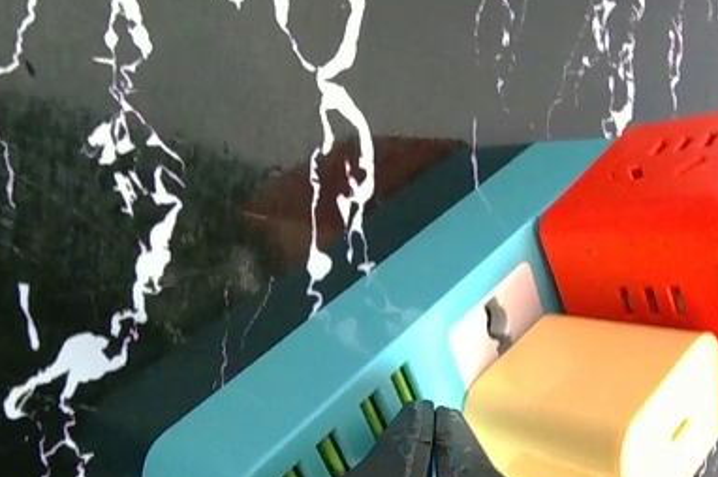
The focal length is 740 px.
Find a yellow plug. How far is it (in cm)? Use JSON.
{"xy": [594, 414], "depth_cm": 14.3}
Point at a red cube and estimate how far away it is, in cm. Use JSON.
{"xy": [694, 207], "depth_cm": 15.2}
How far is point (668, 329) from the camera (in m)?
0.158
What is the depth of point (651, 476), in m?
0.145
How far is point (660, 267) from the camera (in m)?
0.160
